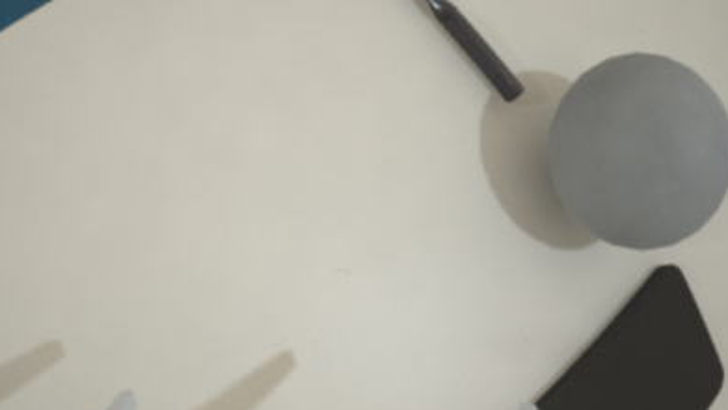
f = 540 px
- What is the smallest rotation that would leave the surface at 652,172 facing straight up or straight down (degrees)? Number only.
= 50
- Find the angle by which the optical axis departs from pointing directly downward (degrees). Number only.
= 21
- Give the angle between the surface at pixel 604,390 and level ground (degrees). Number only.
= 0
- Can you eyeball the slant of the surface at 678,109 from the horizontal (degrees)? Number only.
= 25
